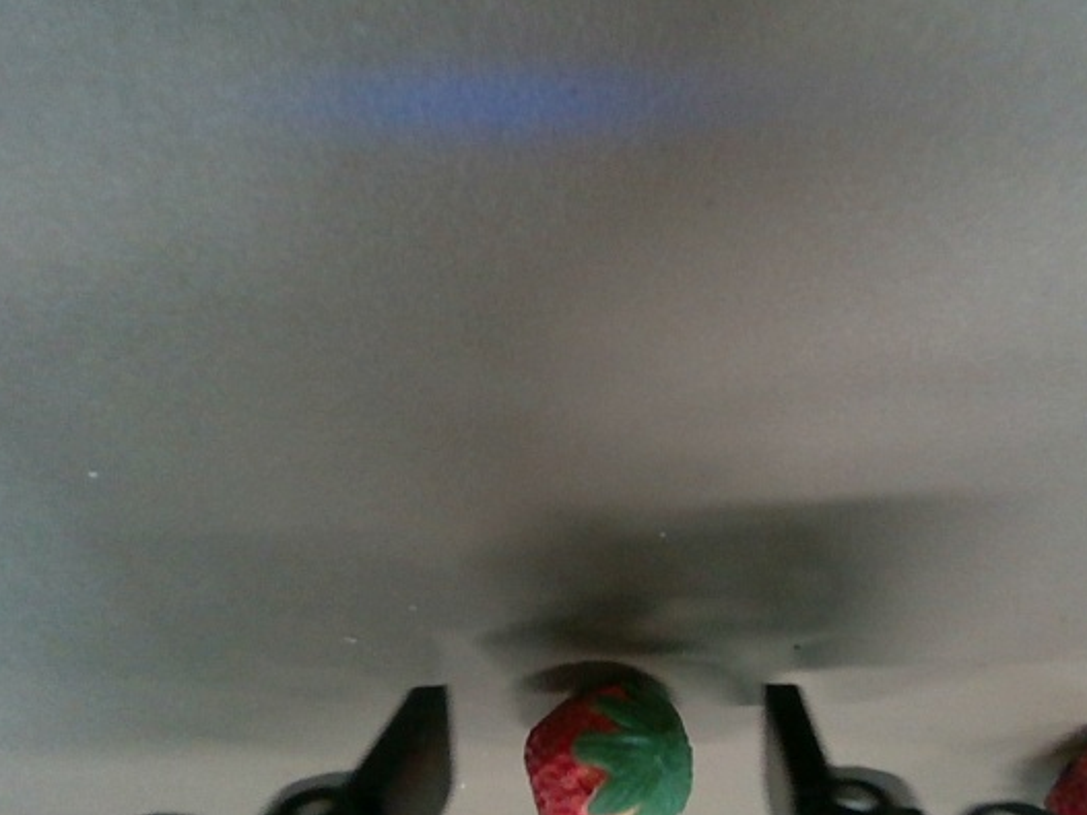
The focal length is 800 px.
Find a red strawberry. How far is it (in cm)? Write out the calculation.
Location: (609, 754)
Edges: (535, 795), (687, 744)
Size in the image = sqrt((687 - 535)^2 + (795 - 744)^2) = 160 px
Real size: about 3.1 cm
Depth = focal length * real size / size in the image = 800 * 3.1 / 160 = 15.5 cm
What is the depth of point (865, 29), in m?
0.09
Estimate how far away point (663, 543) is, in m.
0.14
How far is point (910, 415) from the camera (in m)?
0.12
